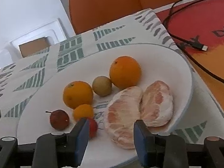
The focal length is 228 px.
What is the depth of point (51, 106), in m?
0.29
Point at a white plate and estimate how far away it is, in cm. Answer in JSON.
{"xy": [183, 78], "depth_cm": 21.9}
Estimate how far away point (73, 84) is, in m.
0.28
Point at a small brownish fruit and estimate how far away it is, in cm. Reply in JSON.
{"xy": [102, 85], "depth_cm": 28.5}
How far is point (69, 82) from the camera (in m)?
0.32
